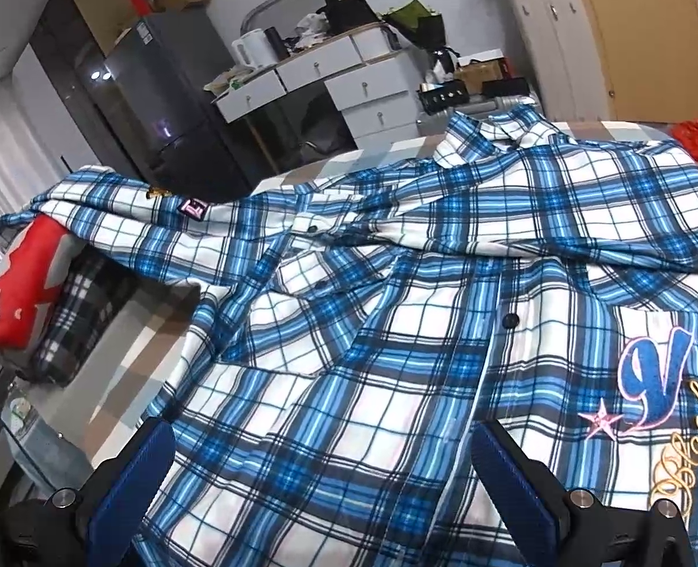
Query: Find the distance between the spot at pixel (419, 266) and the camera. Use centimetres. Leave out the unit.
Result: 29.3
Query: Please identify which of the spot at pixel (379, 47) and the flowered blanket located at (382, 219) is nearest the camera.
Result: not in this picture
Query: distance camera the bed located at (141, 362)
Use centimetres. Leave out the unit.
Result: 34.8
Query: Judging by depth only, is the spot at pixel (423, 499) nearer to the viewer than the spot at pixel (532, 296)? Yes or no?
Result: yes
